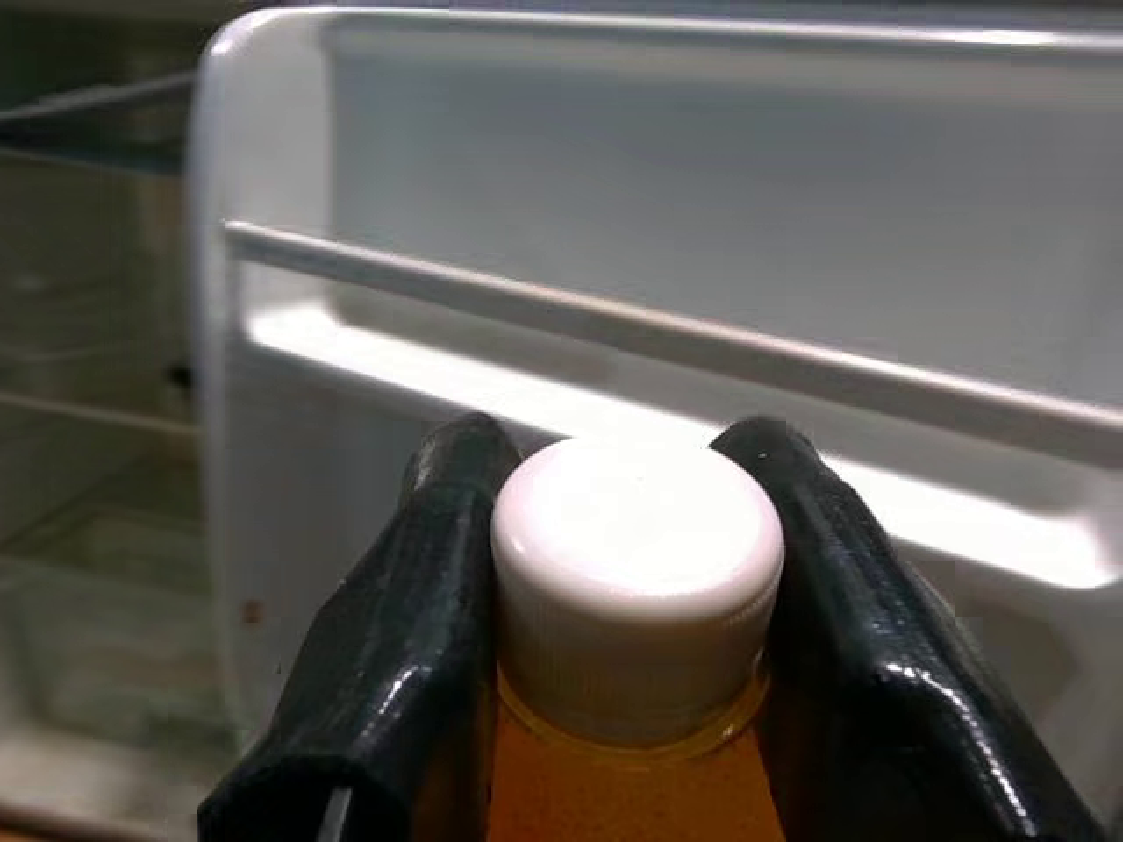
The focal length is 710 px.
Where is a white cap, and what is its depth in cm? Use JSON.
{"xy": [637, 551], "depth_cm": 6.4}
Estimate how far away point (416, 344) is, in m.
0.269
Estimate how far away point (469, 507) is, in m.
0.071
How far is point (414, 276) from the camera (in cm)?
25.5
